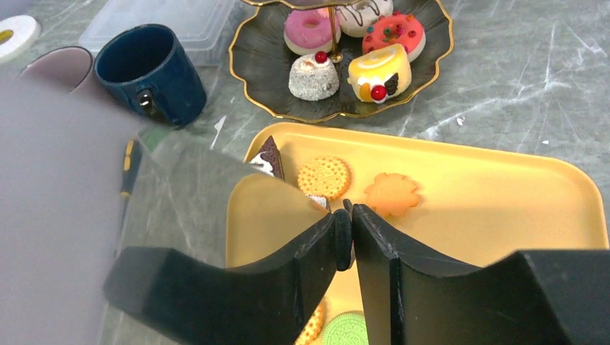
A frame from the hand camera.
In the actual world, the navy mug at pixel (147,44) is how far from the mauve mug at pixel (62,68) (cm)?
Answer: 10.1 centimetres
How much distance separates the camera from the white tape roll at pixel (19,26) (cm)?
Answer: 53.7 centimetres
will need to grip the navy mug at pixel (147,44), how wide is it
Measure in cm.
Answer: 8.3 centimetres
